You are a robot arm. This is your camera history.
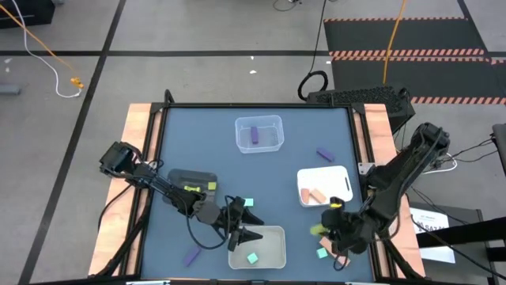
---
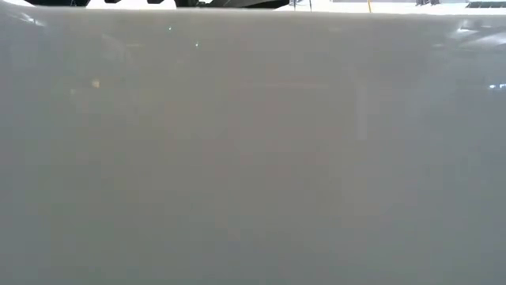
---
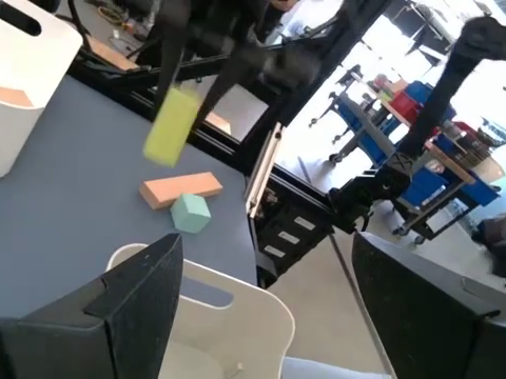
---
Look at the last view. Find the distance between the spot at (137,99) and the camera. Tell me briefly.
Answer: Roughly 48.0 cm from the viewpoint.
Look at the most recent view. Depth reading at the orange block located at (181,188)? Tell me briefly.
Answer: Approximately 39.3 cm.
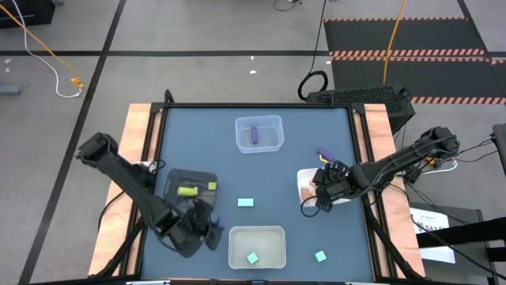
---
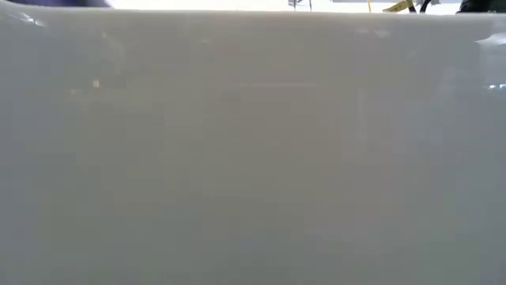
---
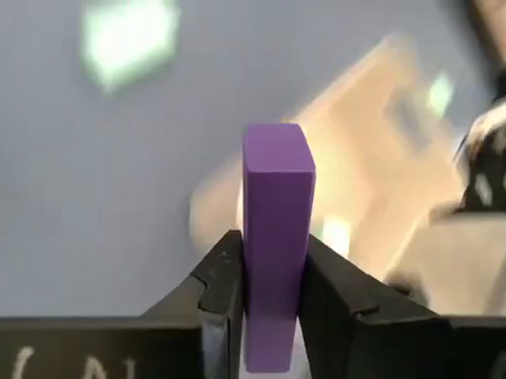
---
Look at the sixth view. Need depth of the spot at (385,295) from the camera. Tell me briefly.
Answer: Estimated at 6.6 cm.
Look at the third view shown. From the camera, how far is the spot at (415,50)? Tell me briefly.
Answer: About 437.9 cm from the camera.
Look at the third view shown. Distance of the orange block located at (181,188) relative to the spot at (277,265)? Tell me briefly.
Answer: roughly 35.8 cm
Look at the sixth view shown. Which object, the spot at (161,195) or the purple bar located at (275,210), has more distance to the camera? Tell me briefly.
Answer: My answer is the spot at (161,195).
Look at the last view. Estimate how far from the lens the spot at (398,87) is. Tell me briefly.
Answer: It's about 27.6 cm away.
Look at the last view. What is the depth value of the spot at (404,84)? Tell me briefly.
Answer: It's 27.3 cm away.
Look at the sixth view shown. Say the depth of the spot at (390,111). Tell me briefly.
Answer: Maybe 29.3 cm.
